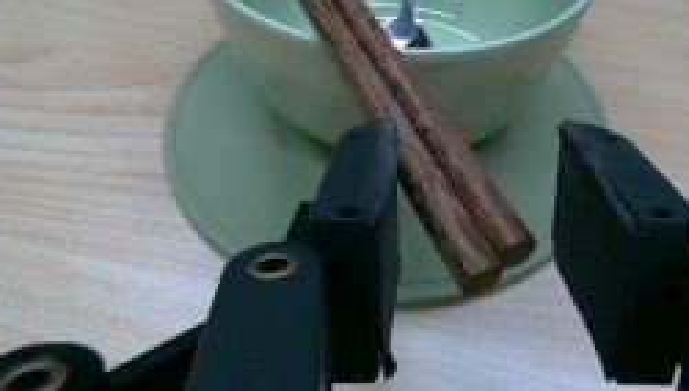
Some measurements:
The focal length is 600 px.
Depth estimate for the spot at pixel <155, 136>, please. -> Somewhere near 22.2 centimetres.
Report the depth value at the green saucer located at <219, 163>. -> Looks like 20.5 centimetres.
Tell me the depth offset from the spot at pixel <621, 301> to the spot at pixel <235, 4>. -> By about 7.7 centimetres.
Tell me the distance from the camera to the spot at pixel <599, 70>. -> 23.7 centimetres.
Which has the lower depth value, the spot at pixel <665, 83> or the spot at pixel <285, 81>? -> The spot at pixel <285, 81> is closer to the camera.
